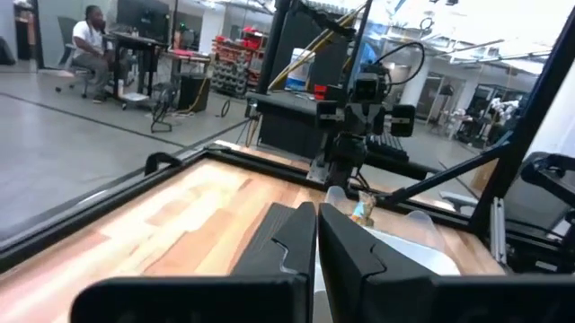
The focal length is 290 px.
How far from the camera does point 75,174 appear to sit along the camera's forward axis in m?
1.86

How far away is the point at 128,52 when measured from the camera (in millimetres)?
3389

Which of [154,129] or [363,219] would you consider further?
[154,129]

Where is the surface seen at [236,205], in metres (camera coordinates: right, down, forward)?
(-0.099, 0.076, 0.542)

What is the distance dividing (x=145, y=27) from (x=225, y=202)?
12.000ft

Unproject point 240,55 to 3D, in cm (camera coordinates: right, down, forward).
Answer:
(-64.8, -142.2, 378.1)

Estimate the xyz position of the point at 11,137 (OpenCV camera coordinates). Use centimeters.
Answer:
(-200.6, -19.1, 207.1)

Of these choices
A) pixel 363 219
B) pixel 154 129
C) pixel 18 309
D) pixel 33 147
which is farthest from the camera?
pixel 154 129

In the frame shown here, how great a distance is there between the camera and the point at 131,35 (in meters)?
3.30

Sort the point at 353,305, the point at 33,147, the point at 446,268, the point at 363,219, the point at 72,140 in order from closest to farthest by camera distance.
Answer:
the point at 353,305
the point at 446,268
the point at 363,219
the point at 33,147
the point at 72,140

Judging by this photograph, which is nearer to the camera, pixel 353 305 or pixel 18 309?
pixel 353 305

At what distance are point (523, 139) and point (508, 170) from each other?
0.07m

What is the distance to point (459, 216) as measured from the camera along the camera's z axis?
0.71 metres

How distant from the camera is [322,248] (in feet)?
0.29

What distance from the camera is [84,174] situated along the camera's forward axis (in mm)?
1881

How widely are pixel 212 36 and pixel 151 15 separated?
2.544 feet

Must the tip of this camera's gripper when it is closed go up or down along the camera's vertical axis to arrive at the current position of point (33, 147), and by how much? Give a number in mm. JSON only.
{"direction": "up", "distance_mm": 136}

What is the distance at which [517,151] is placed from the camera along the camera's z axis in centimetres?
63.7

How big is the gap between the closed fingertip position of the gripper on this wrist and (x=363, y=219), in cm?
48.7

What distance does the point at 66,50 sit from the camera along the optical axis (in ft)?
11.49

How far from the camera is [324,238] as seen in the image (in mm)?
86

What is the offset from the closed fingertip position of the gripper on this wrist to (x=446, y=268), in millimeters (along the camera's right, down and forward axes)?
(237, 147, 348)

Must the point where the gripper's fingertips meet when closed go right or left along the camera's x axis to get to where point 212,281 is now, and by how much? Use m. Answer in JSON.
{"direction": "left", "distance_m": 0.019}

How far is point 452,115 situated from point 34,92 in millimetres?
4748

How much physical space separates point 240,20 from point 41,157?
2759 mm

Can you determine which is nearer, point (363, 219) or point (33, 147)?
point (363, 219)

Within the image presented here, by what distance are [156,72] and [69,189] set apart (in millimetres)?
2257
